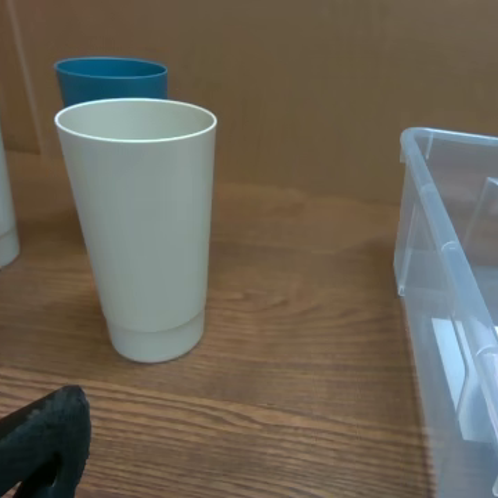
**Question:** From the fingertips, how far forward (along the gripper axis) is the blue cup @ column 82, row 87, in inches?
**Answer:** 11.7 inches

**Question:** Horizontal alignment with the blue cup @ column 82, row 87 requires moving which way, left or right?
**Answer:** Left

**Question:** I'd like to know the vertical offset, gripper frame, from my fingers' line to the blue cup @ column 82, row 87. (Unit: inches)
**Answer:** 1.3 inches up

